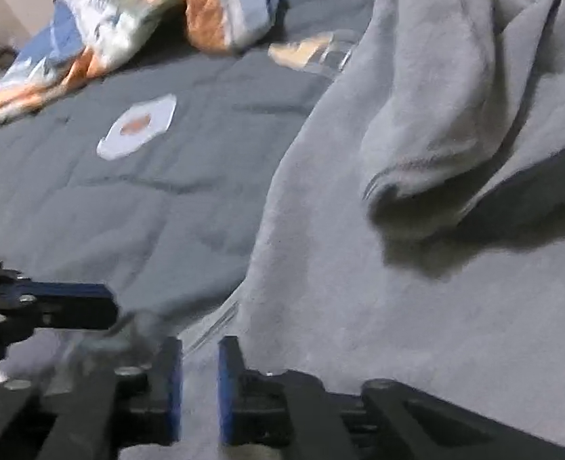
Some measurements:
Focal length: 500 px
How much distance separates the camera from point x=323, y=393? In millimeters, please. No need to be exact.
Approximately 91mm
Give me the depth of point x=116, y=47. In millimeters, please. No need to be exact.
Approximately 448mm
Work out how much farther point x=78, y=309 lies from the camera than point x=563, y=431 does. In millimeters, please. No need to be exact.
Approximately 77mm
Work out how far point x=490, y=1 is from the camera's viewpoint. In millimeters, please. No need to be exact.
Approximately 222mm
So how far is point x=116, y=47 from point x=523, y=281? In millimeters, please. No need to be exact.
Approximately 412mm
